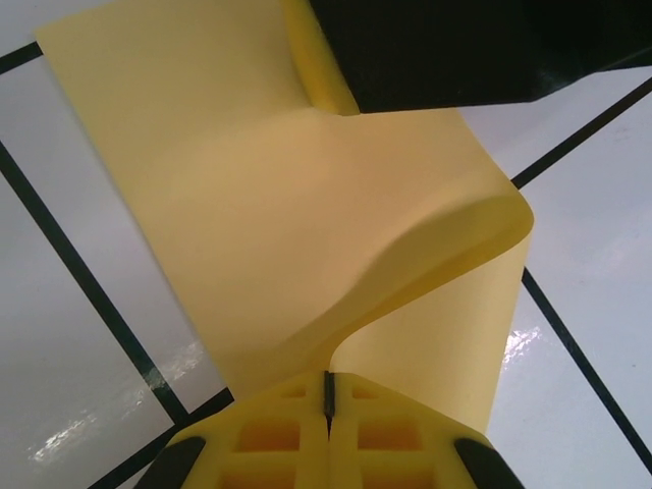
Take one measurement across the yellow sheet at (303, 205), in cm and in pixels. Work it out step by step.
Actual size: about 9.5 cm
Edges: (169, 280), (461, 119)
Apparent size = sqrt((461 - 169)^2 + (280 - 119)^2) = 333 px
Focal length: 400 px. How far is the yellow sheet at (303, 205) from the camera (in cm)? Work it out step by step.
Depth = focal length * actual size / apparent size = 400 * 9.5 / 333 = 11.4 cm
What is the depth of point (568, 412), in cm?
11.8
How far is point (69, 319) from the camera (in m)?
0.10
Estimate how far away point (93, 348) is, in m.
0.10
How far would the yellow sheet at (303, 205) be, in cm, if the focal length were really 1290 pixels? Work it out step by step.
Depth = focal length * actual size / apparent size = 1290 * 9.5 / 333 = 36.8 cm
